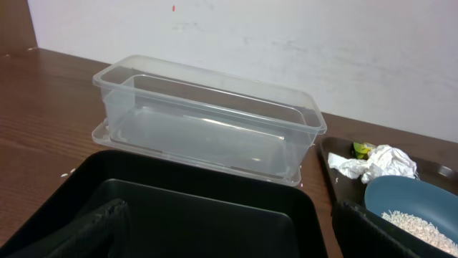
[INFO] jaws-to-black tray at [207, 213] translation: Left 0.027 meters, down 0.142 meters and forward 0.136 meters.
